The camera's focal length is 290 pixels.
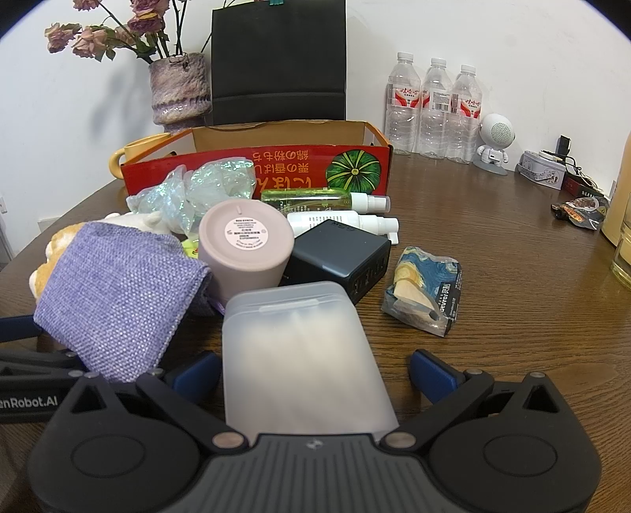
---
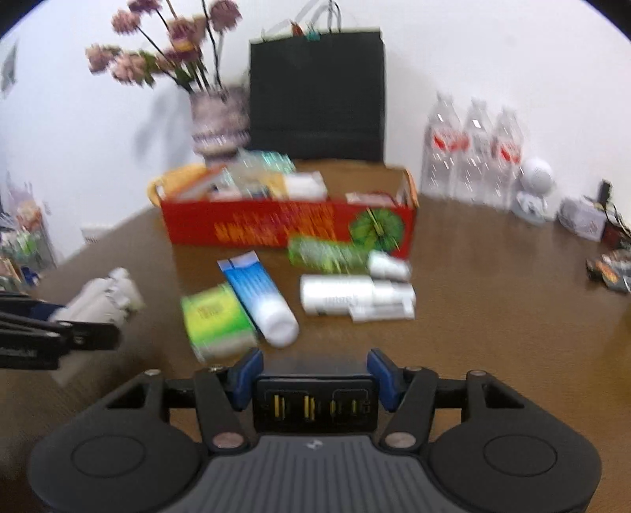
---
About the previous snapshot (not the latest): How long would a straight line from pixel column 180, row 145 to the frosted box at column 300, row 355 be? 46.8cm
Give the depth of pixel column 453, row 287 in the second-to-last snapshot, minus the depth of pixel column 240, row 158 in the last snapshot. -22.2cm
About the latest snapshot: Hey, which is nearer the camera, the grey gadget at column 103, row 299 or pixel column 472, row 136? the grey gadget at column 103, row 299
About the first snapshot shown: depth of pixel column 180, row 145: 42.0cm
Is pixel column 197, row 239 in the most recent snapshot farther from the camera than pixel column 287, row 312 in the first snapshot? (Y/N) Y
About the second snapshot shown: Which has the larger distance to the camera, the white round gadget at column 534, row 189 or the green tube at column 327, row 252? the white round gadget
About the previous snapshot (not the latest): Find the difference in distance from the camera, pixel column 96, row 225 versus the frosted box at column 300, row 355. 3.0cm
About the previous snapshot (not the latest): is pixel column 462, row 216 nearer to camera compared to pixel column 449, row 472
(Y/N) N
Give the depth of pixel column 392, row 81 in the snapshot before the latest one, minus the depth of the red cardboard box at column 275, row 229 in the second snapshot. 12.9cm
